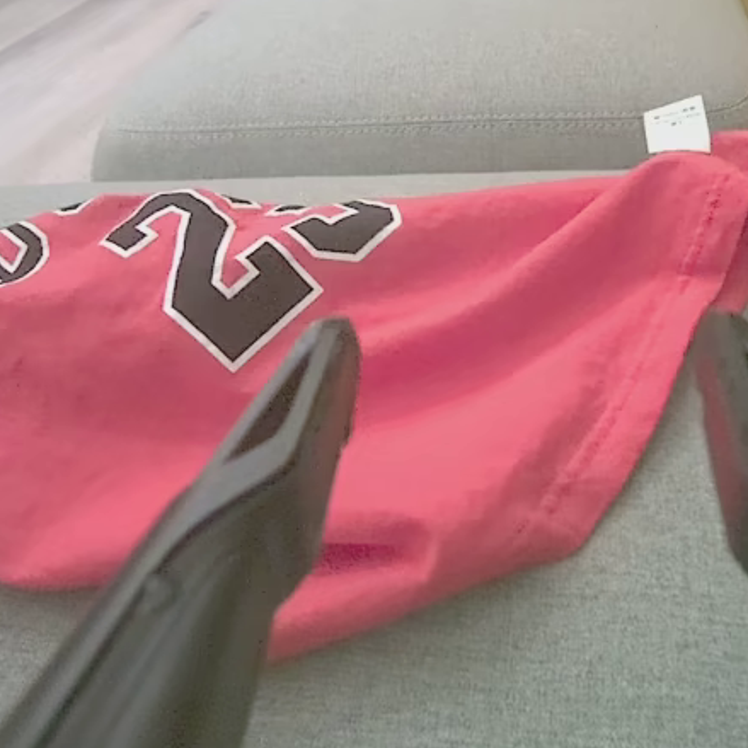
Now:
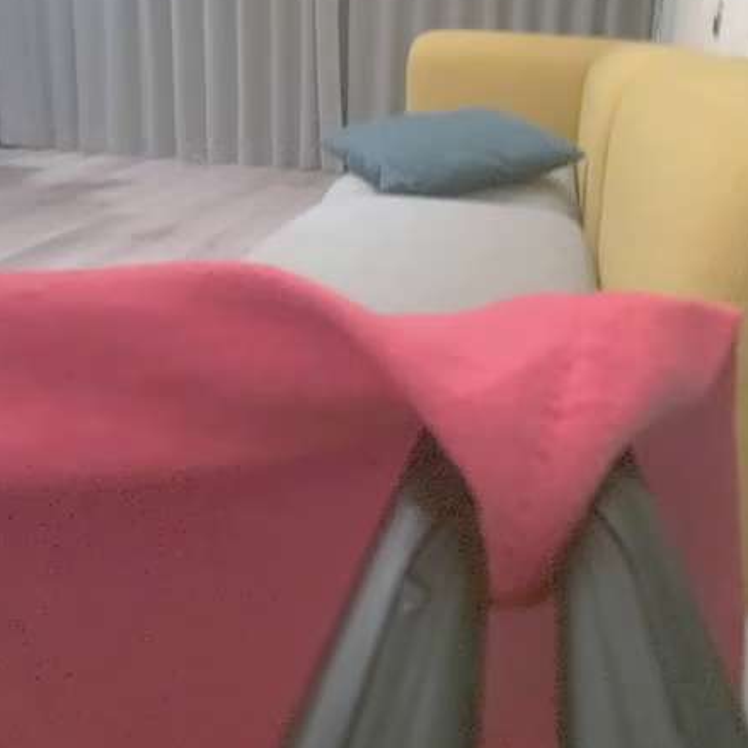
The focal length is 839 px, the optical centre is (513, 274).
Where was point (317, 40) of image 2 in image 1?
out of view
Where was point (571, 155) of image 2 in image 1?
out of view
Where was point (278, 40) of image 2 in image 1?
out of view
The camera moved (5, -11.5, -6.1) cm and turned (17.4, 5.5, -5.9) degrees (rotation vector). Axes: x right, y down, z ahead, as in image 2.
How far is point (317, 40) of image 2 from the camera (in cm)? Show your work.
Same point in image 1: out of view, so can't triangulate
Depth by eye ≈ 376.7 cm
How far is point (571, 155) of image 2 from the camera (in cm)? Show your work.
Same point in image 1: out of view, so can't triangulate
Depth by eye ≈ 186.7 cm
